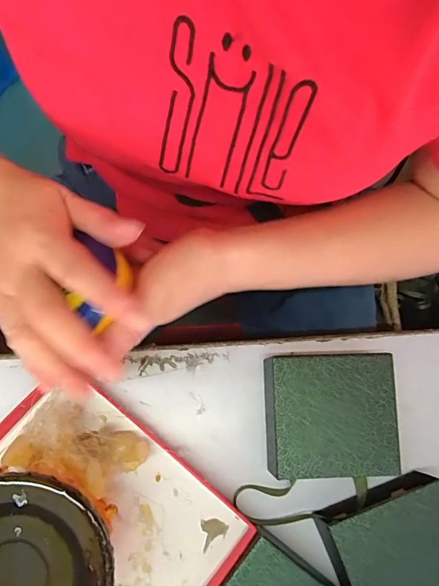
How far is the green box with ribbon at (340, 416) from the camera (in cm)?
31.7
